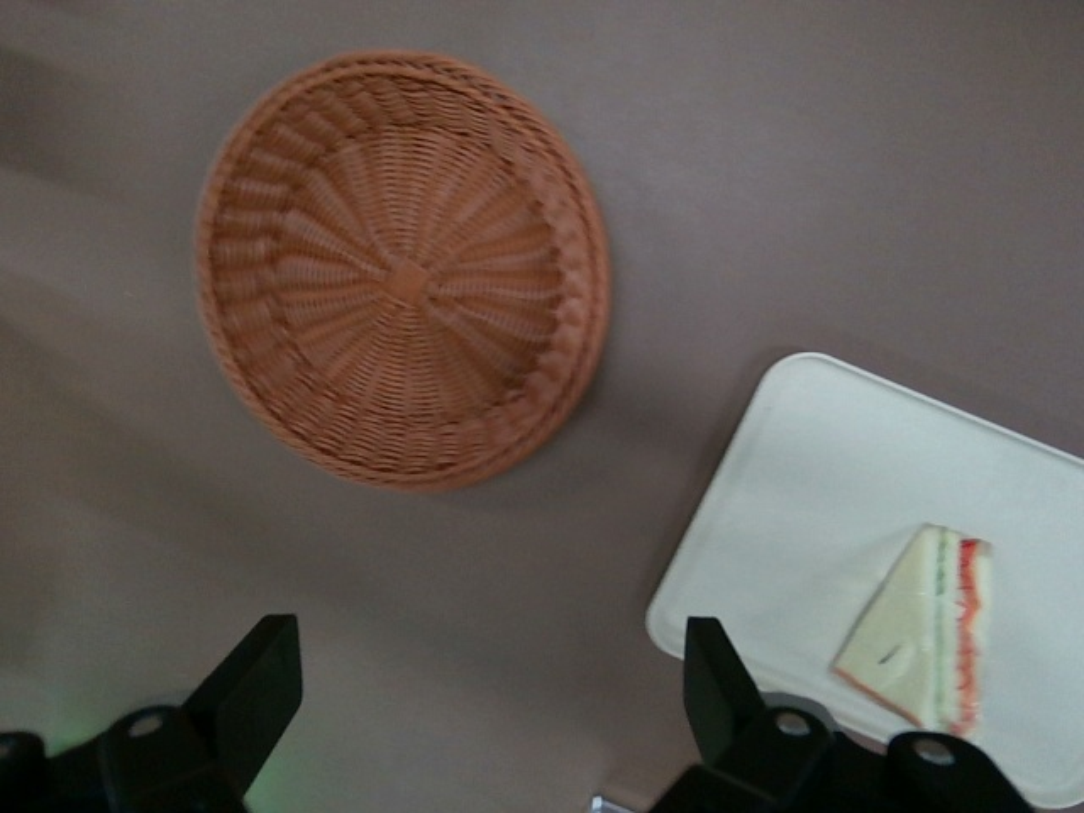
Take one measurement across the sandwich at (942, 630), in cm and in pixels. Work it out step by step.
Actual size ≈ 13.4 cm
Opposite edges: (891, 710), (990, 558)
Apparent size = √((990 - 891)² + (710 - 558)²) = 181 px
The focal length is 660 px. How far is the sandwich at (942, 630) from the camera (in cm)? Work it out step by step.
Depth = focal length · actual size / apparent size = 660 · 13.4 / 181 = 48.9 cm
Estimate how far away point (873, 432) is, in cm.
47.8
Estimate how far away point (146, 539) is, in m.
0.586
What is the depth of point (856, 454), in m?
0.484
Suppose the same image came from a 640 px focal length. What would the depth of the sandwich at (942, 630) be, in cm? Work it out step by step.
Depth = focal length · actual size / apparent size = 640 · 13.4 / 181 = 47.4 cm
